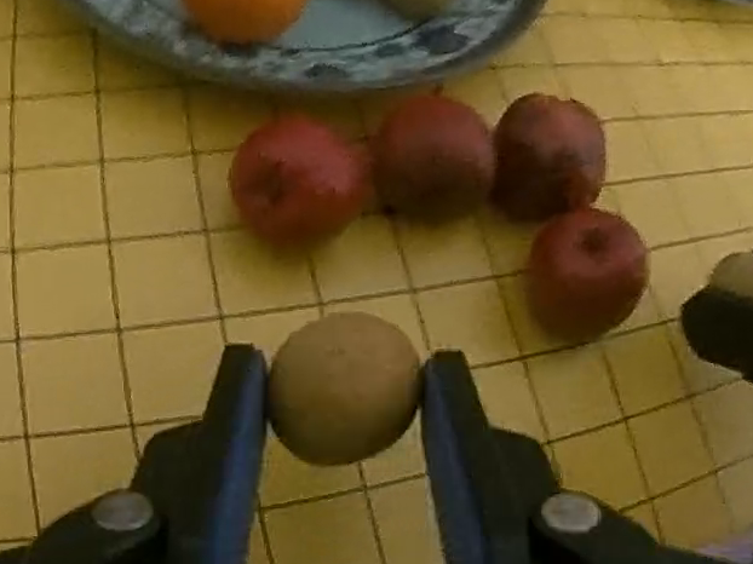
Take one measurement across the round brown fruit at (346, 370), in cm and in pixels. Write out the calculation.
Physical size ≈ 2.5 cm
Edge pixels: (346, 312), (346, 465)
Apparent size = 465 - 312 = 153 px
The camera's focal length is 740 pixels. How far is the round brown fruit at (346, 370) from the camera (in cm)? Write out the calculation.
Distance from the camera = focal length × physical size / apparent size = 740 × 2.5 / 153 = 12.1 cm
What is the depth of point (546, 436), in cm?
16.8
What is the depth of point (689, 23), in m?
0.265
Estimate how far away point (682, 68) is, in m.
0.249
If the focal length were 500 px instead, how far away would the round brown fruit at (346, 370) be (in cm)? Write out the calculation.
Distance from the camera = focal length × physical size / apparent size = 500 × 2.5 / 153 = 8.2 cm
